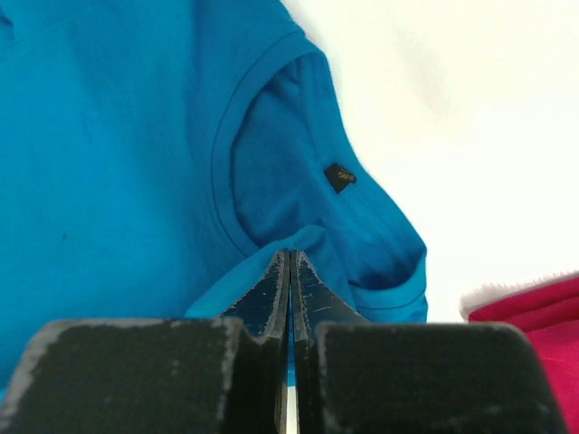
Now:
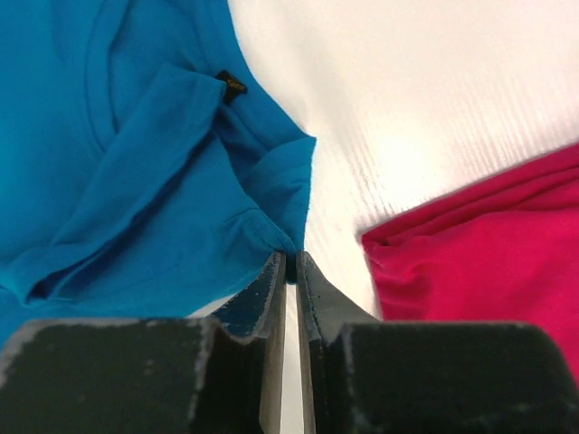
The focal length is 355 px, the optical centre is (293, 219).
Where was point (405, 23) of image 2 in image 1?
[521, 107]
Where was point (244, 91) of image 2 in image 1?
[353, 181]
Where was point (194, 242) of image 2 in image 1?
hidden
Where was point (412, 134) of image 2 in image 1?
[527, 216]
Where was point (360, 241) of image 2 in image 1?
[466, 318]
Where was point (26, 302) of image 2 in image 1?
hidden
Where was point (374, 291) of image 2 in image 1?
hidden
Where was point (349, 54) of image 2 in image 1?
[458, 140]
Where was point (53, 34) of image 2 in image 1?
[187, 133]
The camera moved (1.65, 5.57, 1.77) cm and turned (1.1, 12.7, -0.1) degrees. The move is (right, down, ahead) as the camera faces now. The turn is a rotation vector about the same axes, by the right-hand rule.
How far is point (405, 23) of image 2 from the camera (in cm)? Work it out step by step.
Same point in image 1: (521, 107)
Lens distortion: small
Corrected for the turn = (521, 107) rotated by (-1.1, -12.7, 0.1) degrees = (422, 126)
Disparity in y = 126 − 23 = 103 px
Pixels from centre = 126 − 219 = -93 px
Depth = (focal length × move down − pixels from centre × move ahead) ÷ disparity = (355 × 5.57 − (-93) × 1.77) ÷ 103 = (1977.35 − (-164.61)) ÷ 103 = 2141.96 ÷ 103 = 20.8 cm
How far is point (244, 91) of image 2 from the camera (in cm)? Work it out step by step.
Same point in image 1: (353, 181)
Lens distortion: small
Corrected for the turn = (353, 181) rotated by (-1.1, -12.7, 0.1) degrees = (274, 188)
Disparity in y = 188 − 91 = 97 px
Pixels from centre = 188 − 219 = -31 px
Depth = (focal length × move down − pixels from centre × move ahead) ÷ disparity = (355 × 5.57 − (-31) × 1.77) ÷ 97 = (1977.35 − (-54.87)) ÷ 97 = 2032.22 ÷ 97 = 21.0 cm
